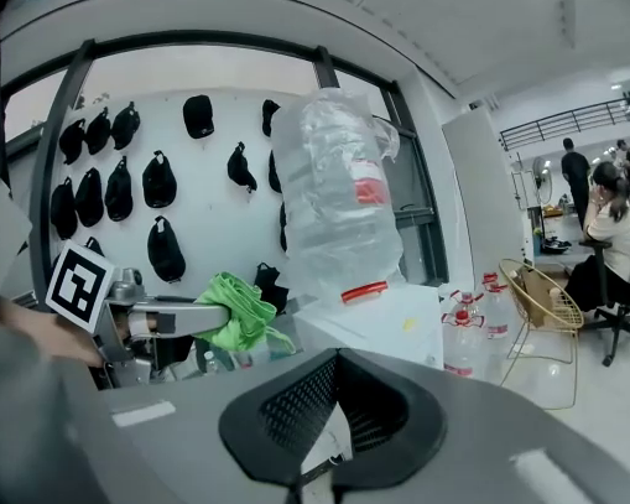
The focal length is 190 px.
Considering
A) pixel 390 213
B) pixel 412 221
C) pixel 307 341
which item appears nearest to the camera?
pixel 390 213

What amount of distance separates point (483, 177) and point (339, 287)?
1.631 meters

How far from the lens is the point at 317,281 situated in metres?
0.412

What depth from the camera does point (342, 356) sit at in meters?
0.094

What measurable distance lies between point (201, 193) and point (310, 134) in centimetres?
67.8

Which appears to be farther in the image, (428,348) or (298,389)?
(428,348)

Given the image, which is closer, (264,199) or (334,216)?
(334,216)

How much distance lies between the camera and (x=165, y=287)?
696mm

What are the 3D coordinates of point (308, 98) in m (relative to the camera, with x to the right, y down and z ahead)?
(-0.022, -0.331, 0.343)

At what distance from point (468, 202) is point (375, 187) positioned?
4.926 feet

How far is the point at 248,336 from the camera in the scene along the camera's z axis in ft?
0.674

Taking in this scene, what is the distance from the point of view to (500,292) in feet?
2.803

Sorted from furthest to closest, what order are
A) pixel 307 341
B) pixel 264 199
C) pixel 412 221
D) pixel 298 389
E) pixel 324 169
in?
pixel 412 221 > pixel 264 199 > pixel 307 341 > pixel 324 169 > pixel 298 389

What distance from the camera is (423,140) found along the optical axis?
1476mm

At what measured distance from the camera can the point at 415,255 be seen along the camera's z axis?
1.537 metres

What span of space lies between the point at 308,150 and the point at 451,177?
1.611m

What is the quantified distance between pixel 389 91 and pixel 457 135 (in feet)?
3.203

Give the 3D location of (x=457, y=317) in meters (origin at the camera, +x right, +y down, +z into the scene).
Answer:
(0.743, 0.348, 0.784)

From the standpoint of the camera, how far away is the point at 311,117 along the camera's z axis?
1.124 ft

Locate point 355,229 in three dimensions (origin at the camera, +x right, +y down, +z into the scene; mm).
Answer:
(78, -44, 353)

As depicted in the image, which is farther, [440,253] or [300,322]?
[440,253]

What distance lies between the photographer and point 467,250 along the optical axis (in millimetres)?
1327

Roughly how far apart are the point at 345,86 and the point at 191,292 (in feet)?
6.266
